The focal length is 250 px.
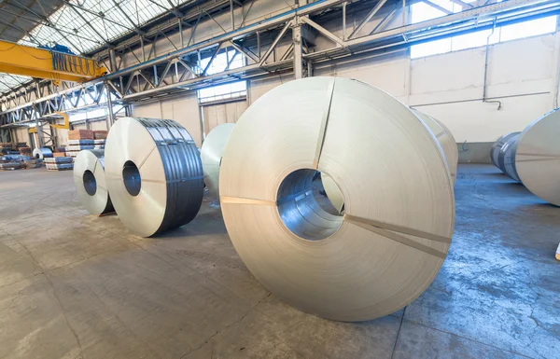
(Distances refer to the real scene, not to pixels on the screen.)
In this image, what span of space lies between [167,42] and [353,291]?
1450cm

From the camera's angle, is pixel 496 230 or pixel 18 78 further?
pixel 18 78

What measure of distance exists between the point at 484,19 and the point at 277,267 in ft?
25.1

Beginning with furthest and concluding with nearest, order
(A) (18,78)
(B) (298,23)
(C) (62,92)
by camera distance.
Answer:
1. (A) (18,78)
2. (C) (62,92)
3. (B) (298,23)

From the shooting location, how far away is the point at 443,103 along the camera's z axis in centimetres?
840

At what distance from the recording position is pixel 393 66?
848 cm

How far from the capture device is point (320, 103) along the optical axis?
1.37 meters

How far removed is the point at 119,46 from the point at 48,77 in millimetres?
4491

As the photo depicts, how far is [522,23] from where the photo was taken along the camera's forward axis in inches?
286

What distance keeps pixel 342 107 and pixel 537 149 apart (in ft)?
14.9

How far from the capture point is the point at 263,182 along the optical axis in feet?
5.24

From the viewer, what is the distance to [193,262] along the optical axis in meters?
2.58

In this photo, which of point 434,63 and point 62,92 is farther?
point 62,92

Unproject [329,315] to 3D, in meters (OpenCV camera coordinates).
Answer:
(0.32, 0.88, 1.62)

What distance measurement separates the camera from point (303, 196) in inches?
79.7

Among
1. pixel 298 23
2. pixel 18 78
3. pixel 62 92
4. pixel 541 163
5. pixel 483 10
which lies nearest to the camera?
pixel 541 163

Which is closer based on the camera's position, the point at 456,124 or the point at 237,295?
the point at 237,295

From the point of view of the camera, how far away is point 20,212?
4.98 metres

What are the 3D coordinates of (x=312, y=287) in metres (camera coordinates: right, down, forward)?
(0.20, 0.67, 1.56)

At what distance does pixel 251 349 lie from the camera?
1455 millimetres

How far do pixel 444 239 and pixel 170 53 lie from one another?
12.1m

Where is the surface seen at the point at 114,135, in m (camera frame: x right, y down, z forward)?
(-2.25, -0.60, 3.42)

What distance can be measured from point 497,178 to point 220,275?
740cm
